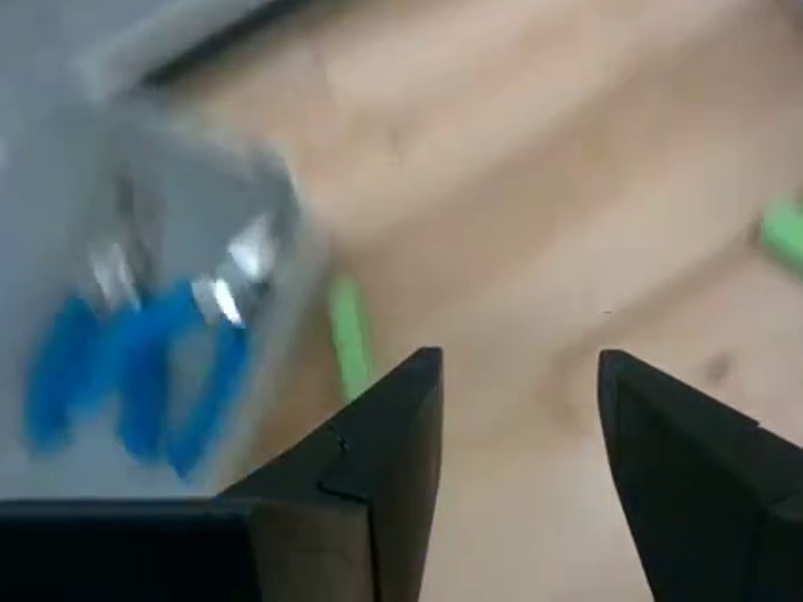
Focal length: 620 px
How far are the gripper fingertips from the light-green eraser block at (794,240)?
0.243 m.
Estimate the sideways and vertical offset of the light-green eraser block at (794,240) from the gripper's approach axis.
0.150 m to the right, then 0.034 m down.
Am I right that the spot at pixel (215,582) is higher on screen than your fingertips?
No.
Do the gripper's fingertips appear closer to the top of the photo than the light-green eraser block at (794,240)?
No.
